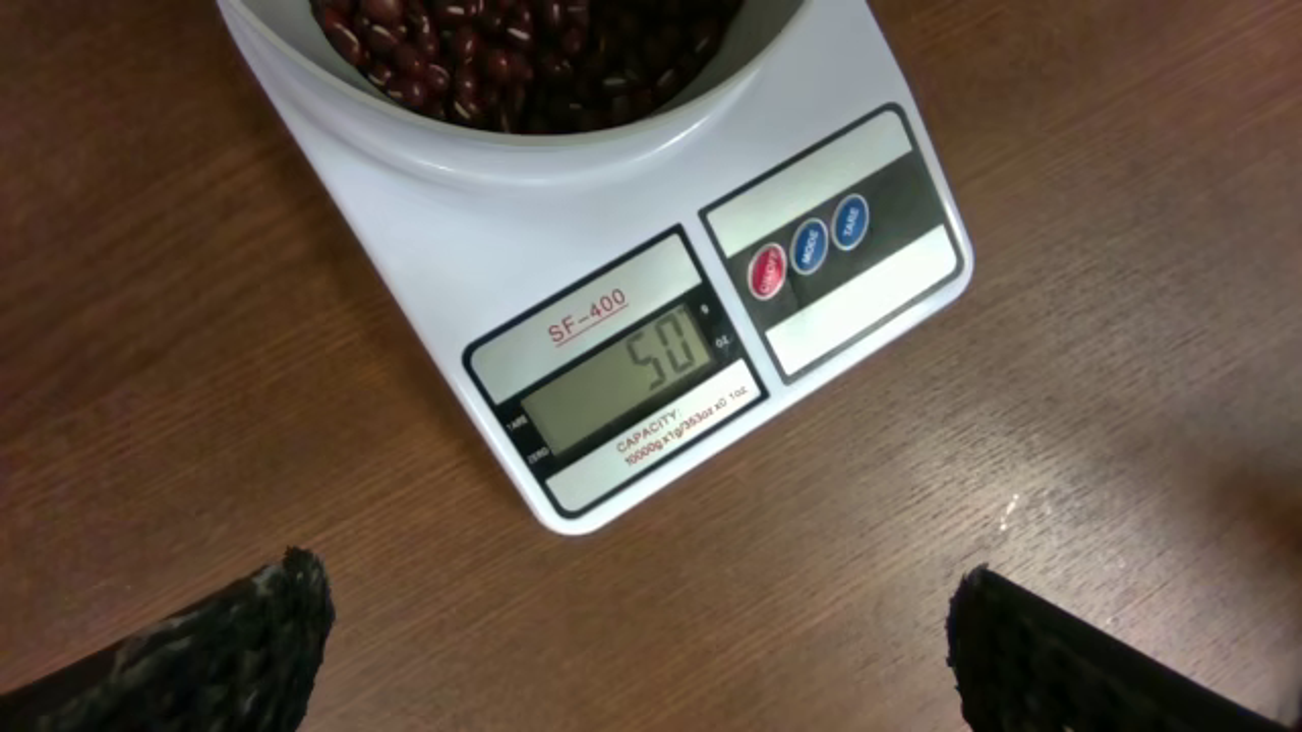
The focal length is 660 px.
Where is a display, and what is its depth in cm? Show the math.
Position in the image: (658, 354)
Edge pixels: (537, 427), (698, 332)
Span in pixels = sqrt((698 - 537)^2 + (427 - 332)^2) = 187 px
Actual span: about 5.1 cm
Depth = focal length * actual span / span in pixels = 660 * 5.1 / 187 = 18.0 cm
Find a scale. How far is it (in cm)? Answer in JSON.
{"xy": [647, 273], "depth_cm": 17.7}
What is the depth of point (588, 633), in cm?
19.8
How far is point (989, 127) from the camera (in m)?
0.217
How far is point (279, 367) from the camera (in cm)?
18.0
